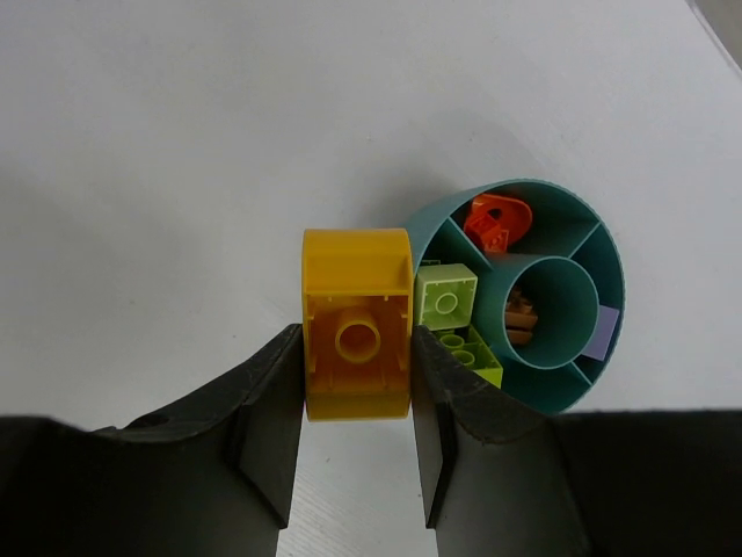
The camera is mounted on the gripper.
Question: width of the orange-yellow lego at pixel (356,272)?
Answer: A grasp on the orange-yellow lego at pixel (356,272) requires a jaw opening of about 3 cm.

Question: Range to the orange-yellow lego at pixel (356,272)?
Answer: Looking through the camera, the orange-yellow lego at pixel (356,272) is about 13 cm away.

Question: wondering how long the orange-yellow lego at pixel (356,272) is
Answer: In the real world, the longest dimension of the orange-yellow lego at pixel (356,272) is about 6 cm.

